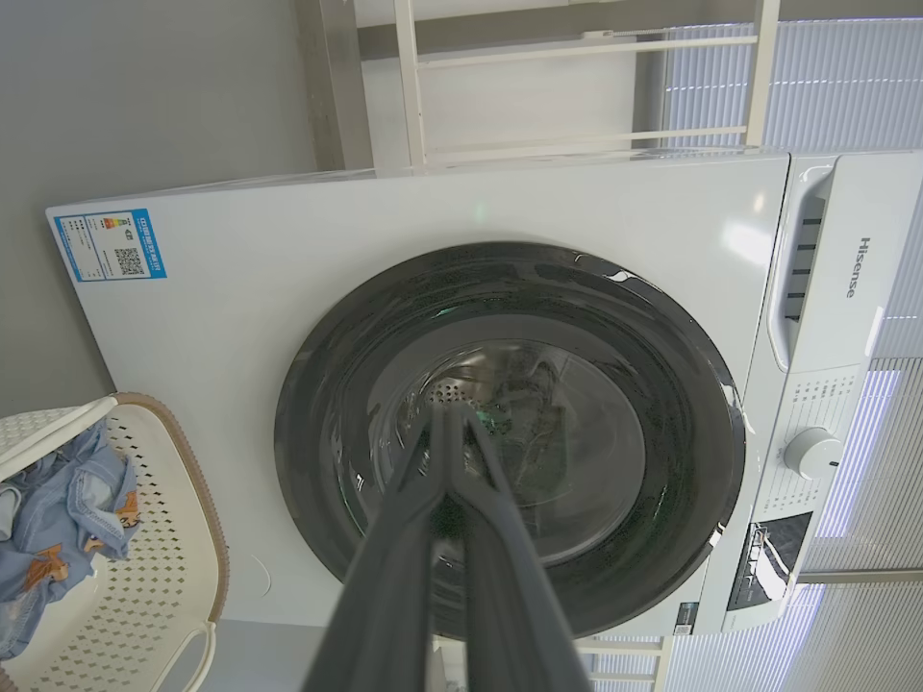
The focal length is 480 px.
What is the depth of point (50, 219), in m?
0.447
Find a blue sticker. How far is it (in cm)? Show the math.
Pixel: (108, 238)
Edges: (107, 212), (113, 279)
Span in pixels = sqrt((113 - 107)^2 + (279 - 212)^2) = 67 px
Physical span: about 6.4 cm
Distance = focal length * physical span / span in pixels = 480 * 6.4 / 67 = 45.9 cm
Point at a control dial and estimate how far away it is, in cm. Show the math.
Pixel: (812, 453)
Edges: (798, 474), (828, 433)
Span in pixels = sqrt((828 - 798)^2 + (474 - 433)^2) = 51 px
Physical span: about 4.9 cm
Distance = focal length * physical span / span in pixels = 480 * 4.9 / 51 = 46.1 cm
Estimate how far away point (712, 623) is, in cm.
57.7
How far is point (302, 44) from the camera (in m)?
0.784
